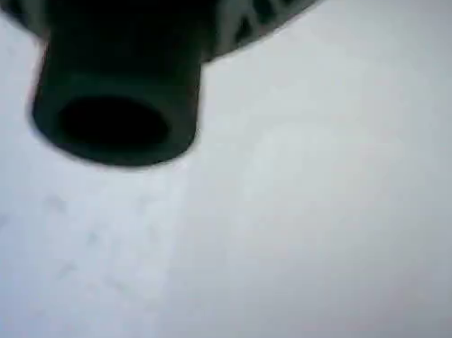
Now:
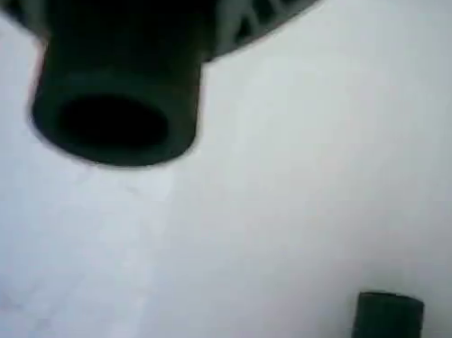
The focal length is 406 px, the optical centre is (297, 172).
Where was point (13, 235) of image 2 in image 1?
out of view
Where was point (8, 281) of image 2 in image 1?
out of view
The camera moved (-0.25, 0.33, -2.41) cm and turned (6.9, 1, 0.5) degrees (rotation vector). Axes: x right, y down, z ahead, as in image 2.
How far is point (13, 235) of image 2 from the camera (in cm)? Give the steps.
Same point in image 1: out of view, so can't triangulate
Depth ≈ 24.9 cm
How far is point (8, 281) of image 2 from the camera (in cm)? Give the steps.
Same point in image 1: out of view, so can't triangulate
Depth ≈ 24.8 cm
